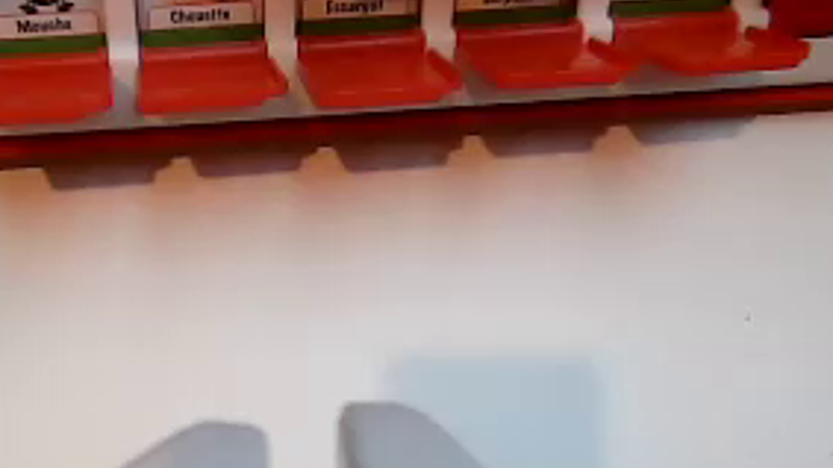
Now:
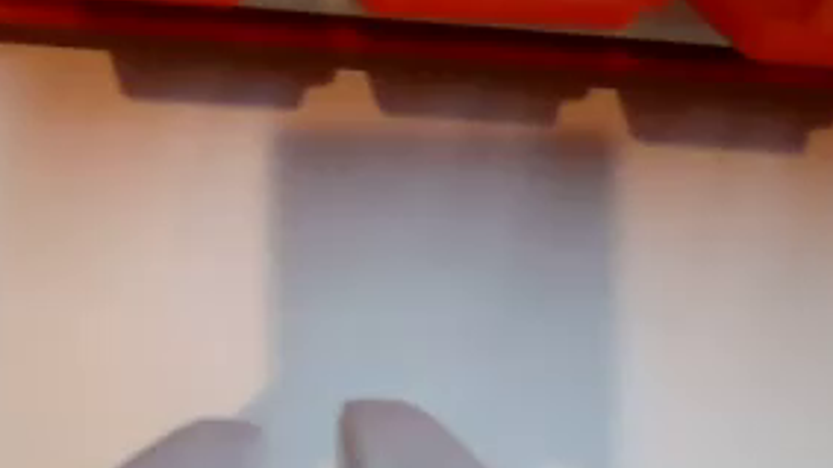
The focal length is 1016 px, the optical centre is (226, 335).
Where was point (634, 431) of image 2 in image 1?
[374, 336]
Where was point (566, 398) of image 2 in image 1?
[332, 323]
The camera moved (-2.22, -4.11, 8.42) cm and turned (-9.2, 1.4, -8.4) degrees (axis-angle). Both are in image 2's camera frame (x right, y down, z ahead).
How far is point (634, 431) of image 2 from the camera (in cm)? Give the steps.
Match in image 1: (374, 336)
Lens distortion: small
Without the rotation = (374, 336) rotated by (9.2, -1.4, 8.4) degrees = (361, 192)
Disparity in x = 361 - 634 = -273 px
Pixels from centre = 361 - 226 = 135 px
Depth = (focal length * move right - pixels from centre * move ahead) / disparity = (1016 * (-2.22) - 135 * 8.42) / (-273) = (-2255.52 - 1136.7) / (-273) = -3392.22 / (-273) = 12.4 cm
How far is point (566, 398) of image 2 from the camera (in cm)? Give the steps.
Match in image 1: (332, 323)
Lens distortion: small
Without the rotation = (332, 323) rotated by (9.2, -1.4, 8.4) degrees = (321, 173)
Disparity in x = 321 - 566 = -245 px
Pixels from centre = 321 - 226 = 95 px
Depth = (focal length * move right - pixels from centre * move ahead) / disparity = (1016 * (-2.22) - 95 * 8.42) / (-245) = (-2255.52 - 799.9) / (-245) = -3055.42 / (-245) = 12.5 cm
